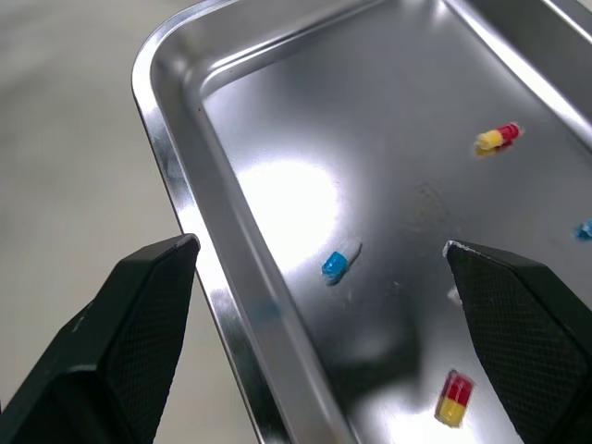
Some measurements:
The spot at (223, 289) is at a depth of 0.134 metres.
Out of the spot at (543, 279) and the spot at (369, 395), closest to the camera is the spot at (543, 279).
Relative to the camera, the spot at (533, 51) sits at a depth of 0.187 metres.
The straight-line distance between the spot at (359, 355) and the spot at (369, 395) is 0.015 metres.
The spot at (318, 202) lies at roughly 0.173 metres from the camera.
The distance between the camera and the spot at (359, 89) comes out to 0.196 metres.
The spot at (359, 89) and the spot at (533, 51) sit about 0.092 metres from each other.
